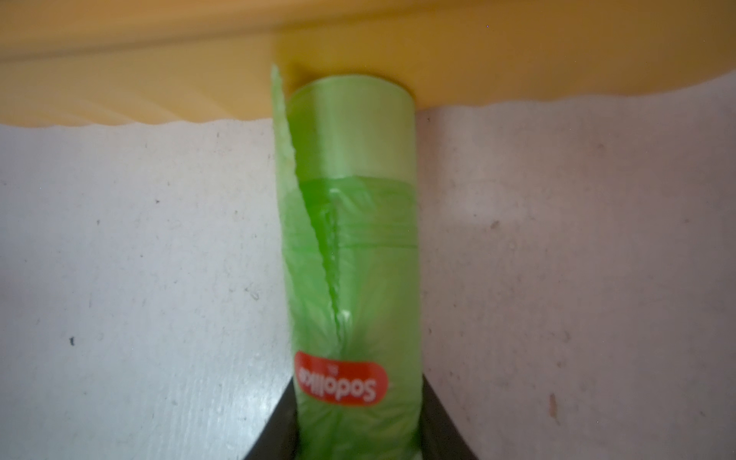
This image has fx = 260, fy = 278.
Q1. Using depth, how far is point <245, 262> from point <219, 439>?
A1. around 7.3 cm

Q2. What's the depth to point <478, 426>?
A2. around 9.5 cm

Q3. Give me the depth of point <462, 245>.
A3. around 10.1 cm

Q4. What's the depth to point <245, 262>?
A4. around 11.7 cm

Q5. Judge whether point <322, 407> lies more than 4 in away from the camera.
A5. no

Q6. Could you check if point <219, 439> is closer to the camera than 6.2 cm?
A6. no

